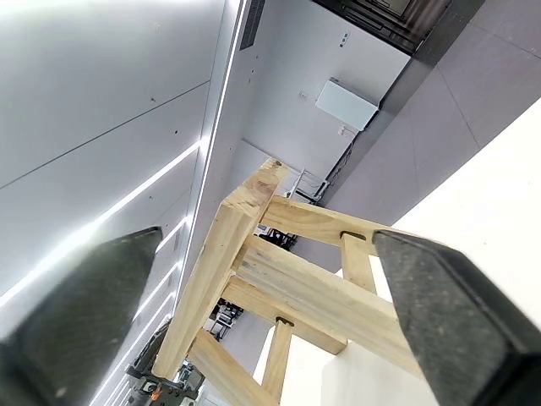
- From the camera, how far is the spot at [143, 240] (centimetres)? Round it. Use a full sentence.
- In this image, the depth of the spot at [143, 240] is roughly 9 cm.
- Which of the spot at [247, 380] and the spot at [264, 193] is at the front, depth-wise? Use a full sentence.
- The nearer to the camera, of the spot at [247, 380] and the spot at [264, 193], is the spot at [264, 193].
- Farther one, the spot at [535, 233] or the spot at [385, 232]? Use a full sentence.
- Between the spot at [385, 232] and the spot at [535, 233], the one that lies farther from the camera is the spot at [535, 233].
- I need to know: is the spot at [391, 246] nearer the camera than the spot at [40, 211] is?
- yes
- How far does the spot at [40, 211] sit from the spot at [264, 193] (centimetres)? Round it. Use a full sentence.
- In the real scene, the spot at [264, 193] and the spot at [40, 211] are separated by 203 cm, point to point.
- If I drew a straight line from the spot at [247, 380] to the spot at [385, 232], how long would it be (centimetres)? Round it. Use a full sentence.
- The Euclidean distance from the spot at [247, 380] to the spot at [385, 232] measures 24 cm.
